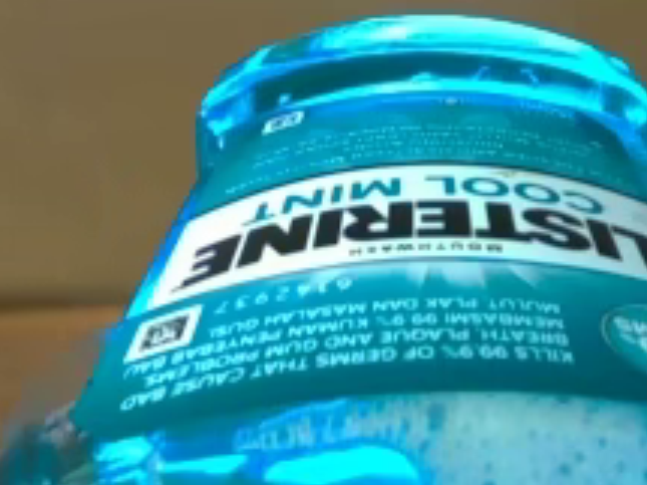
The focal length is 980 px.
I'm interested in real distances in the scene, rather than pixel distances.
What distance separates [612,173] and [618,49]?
21.4 cm

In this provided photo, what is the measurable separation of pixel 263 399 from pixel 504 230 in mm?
25

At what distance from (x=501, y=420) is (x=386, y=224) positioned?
0.076ft

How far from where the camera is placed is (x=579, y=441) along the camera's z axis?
0.064 metres

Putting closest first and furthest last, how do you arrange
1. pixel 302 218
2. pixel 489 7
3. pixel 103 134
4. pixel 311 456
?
1. pixel 311 456
2. pixel 302 218
3. pixel 489 7
4. pixel 103 134

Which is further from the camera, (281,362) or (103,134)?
(103,134)

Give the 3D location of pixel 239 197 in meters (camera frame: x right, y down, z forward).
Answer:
(-0.008, -0.004, 0.095)

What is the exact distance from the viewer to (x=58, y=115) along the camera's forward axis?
1.360 feet

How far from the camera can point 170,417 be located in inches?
2.76

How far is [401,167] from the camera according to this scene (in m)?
0.090

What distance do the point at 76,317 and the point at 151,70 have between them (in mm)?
187

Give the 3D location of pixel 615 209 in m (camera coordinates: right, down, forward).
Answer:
(0.027, -0.003, 0.087)

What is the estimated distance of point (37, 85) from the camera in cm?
40.4

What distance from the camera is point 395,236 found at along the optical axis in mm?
81

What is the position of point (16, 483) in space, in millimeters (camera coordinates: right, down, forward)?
(-21, 16, 73)

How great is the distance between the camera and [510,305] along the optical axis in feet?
0.237

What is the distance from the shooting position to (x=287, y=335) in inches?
2.88

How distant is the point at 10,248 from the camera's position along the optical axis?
20.04 inches

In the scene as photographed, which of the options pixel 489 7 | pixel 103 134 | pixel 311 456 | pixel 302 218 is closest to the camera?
pixel 311 456

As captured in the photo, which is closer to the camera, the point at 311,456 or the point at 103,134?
the point at 311,456

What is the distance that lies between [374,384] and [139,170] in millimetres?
366

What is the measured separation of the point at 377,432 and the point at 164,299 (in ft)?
0.088
